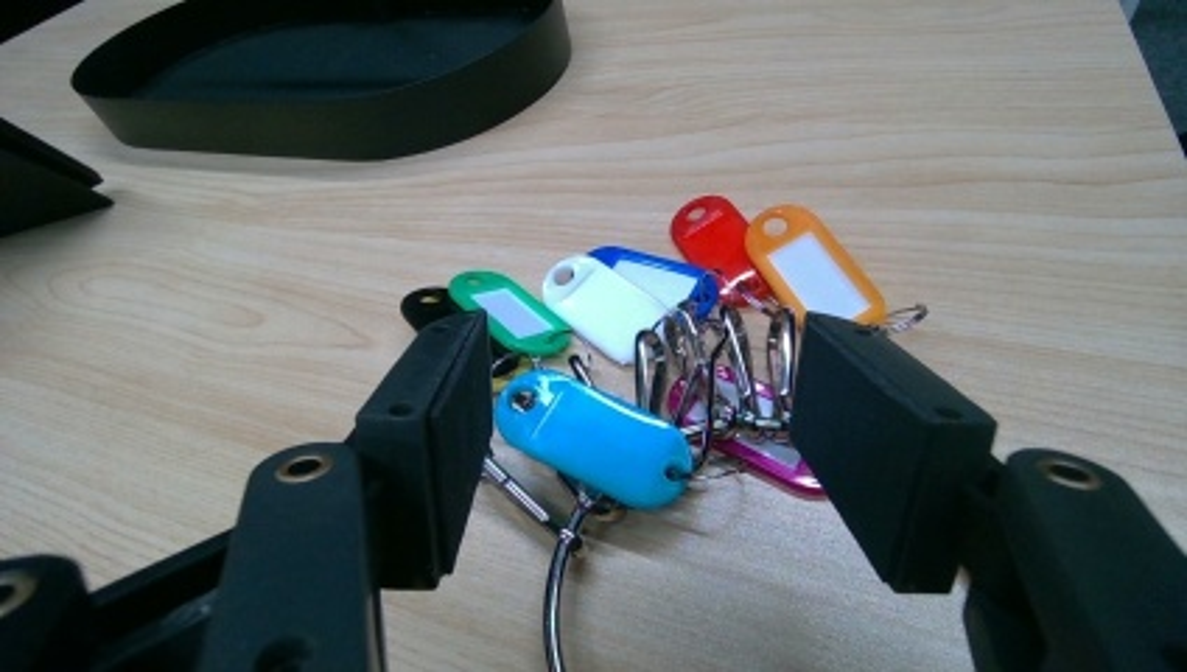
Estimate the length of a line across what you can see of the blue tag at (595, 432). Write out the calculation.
Physical size ≈ 2.0 cm
Edges: (575, 477), (612, 399)
Size in pixels = √((612 - 575)² + (477 - 399)²) = 86 px
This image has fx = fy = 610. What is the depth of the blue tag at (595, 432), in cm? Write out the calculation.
Distance = focal length × physical size / size in pixels = 610 × 2.0 / 86 = 14.2 cm
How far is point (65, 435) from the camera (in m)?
0.19
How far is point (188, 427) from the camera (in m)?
0.18
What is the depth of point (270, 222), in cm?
25.3
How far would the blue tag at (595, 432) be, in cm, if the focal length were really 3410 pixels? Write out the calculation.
Distance = focal length × physical size / size in pixels = 3410 × 2.0 / 86 = 79.3 cm
